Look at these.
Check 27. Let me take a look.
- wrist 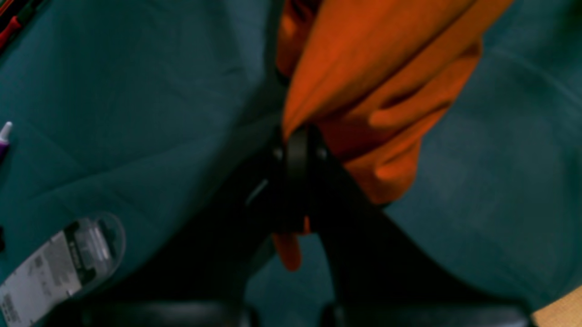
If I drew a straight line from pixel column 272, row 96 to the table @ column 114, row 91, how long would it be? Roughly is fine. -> 0.13m
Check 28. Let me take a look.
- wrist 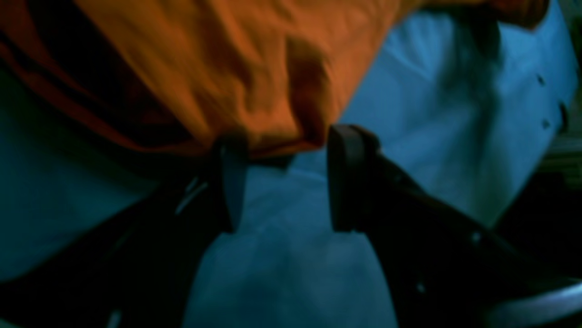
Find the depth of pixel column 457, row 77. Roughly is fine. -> 0.28m
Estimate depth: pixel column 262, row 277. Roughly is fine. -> 0.15m
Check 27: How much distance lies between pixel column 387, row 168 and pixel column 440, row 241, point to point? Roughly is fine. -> 0.05m
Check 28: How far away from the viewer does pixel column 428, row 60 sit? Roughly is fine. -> 0.26m
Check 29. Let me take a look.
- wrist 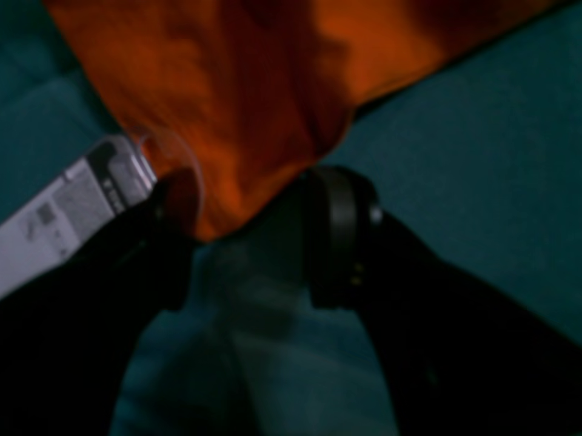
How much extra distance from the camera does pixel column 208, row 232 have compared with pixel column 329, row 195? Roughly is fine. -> 0.04m
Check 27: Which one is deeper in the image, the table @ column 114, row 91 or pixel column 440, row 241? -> the table @ column 114, row 91
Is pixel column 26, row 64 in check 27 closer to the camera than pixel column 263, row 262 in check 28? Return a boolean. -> false
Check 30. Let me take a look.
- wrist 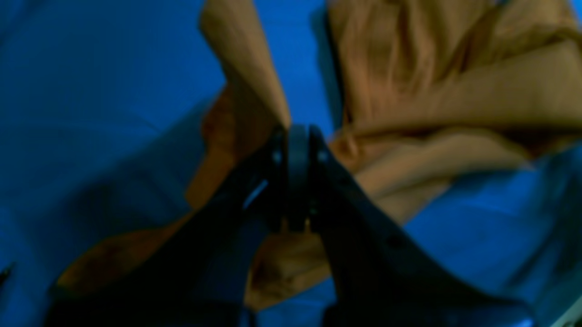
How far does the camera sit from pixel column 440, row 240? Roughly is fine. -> 0.26m
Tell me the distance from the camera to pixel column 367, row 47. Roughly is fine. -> 0.23m
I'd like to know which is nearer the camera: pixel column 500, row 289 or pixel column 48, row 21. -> pixel column 48, row 21
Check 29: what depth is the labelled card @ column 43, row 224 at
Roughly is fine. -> 0.13m
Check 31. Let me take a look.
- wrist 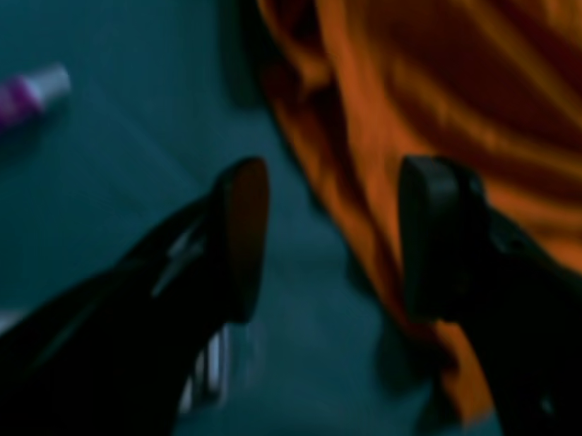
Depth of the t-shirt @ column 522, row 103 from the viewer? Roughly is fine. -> 0.26m
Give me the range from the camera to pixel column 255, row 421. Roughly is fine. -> 0.21m
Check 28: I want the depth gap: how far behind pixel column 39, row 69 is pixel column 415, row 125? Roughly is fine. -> 0.13m
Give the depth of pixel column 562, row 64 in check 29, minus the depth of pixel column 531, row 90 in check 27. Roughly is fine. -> -0.05m
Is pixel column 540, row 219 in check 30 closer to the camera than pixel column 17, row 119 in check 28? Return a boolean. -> false
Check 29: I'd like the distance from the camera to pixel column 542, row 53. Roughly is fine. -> 0.10m
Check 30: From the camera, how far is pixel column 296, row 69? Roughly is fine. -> 0.23m
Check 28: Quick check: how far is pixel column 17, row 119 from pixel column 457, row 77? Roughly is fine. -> 0.36m
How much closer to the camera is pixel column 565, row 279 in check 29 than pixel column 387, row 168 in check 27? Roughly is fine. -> 0.04m
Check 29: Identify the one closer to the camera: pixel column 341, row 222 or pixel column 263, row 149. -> pixel column 341, row 222
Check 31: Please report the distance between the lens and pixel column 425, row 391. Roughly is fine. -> 0.22m
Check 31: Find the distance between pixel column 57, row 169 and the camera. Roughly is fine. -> 0.22m
